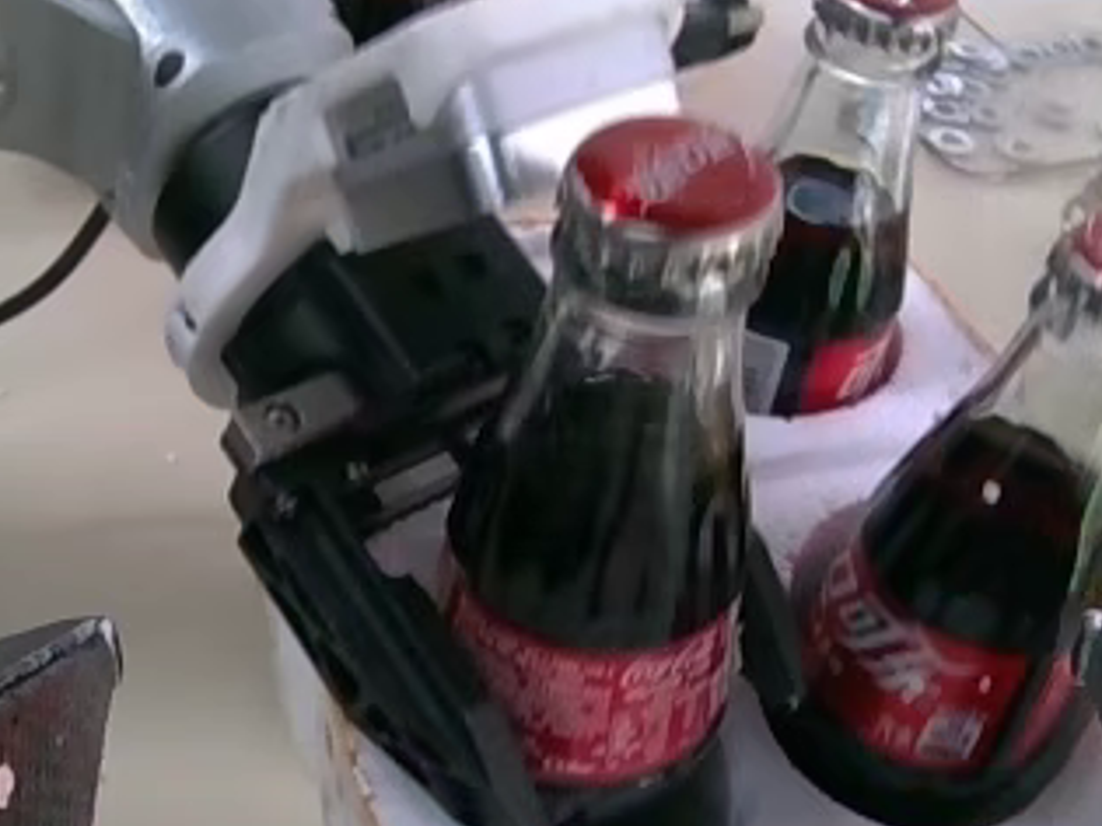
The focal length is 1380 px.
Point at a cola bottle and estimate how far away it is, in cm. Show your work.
Pixel: (617, 540)
Edge pixels: (453, 504), (746, 527)
Apparent size = √((746 − 453)² + (527 − 504)²) = 294 px
Physical size ≈ 4.7 cm
Depth = focal length × physical size ÷ apparent size = 1380 × 4.7 ÷ 294 = 22.1 cm
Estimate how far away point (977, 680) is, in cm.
25.0
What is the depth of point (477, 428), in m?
0.240
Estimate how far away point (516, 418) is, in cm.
21.2
